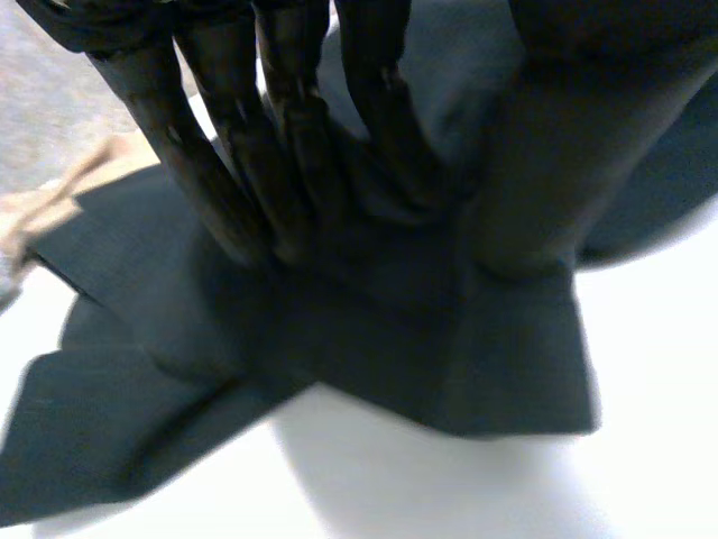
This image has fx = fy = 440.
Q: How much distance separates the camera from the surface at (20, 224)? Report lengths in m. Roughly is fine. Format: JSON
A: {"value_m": 0.34}
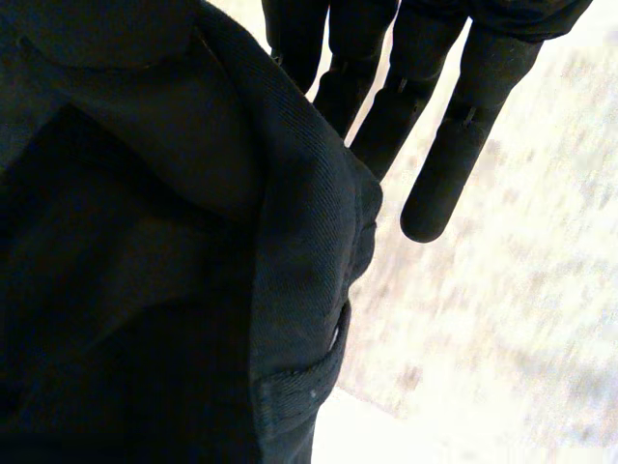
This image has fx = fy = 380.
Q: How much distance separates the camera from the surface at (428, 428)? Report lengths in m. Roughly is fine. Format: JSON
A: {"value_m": 0.52}
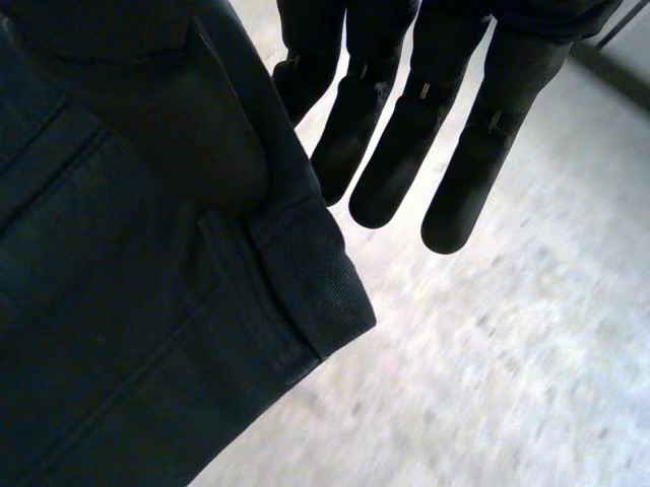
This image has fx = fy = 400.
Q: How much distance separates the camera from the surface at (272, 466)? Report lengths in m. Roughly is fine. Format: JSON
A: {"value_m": 0.47}
